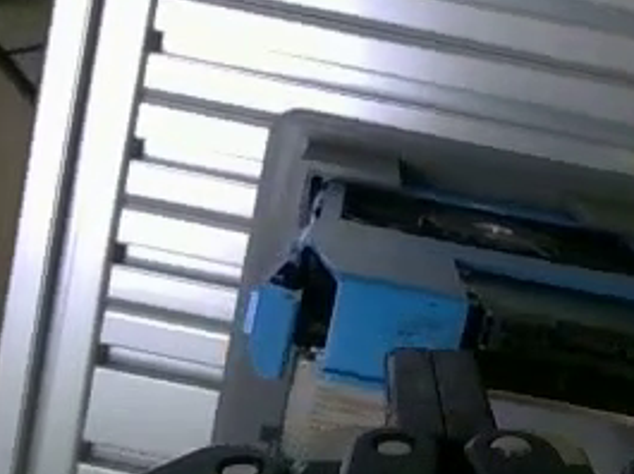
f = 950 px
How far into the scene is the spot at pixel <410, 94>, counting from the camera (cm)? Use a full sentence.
The camera is separated from the spot at pixel <410, 94> by 33.7 cm.
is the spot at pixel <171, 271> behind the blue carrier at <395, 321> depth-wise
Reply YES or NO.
YES
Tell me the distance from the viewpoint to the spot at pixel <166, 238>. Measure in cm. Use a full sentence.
In camera coordinates, the spot at pixel <166, 238> has a depth of 35.6 cm.
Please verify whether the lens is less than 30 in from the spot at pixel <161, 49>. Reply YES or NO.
YES
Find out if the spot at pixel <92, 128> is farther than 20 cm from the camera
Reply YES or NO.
YES
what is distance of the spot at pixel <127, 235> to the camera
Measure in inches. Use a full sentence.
From where the picture was taken, the spot at pixel <127, 235> is about 14.0 in away.
